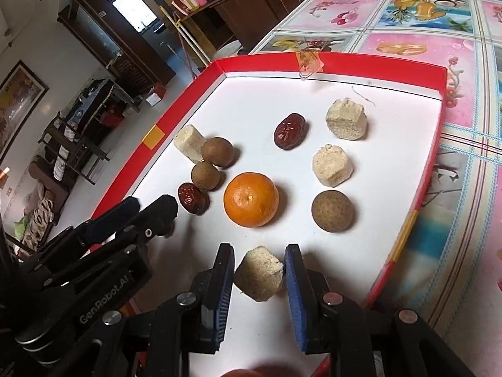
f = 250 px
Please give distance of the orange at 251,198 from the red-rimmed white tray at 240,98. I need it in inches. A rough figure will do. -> Around 6 in.
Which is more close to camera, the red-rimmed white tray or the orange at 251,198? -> The orange is nearer.
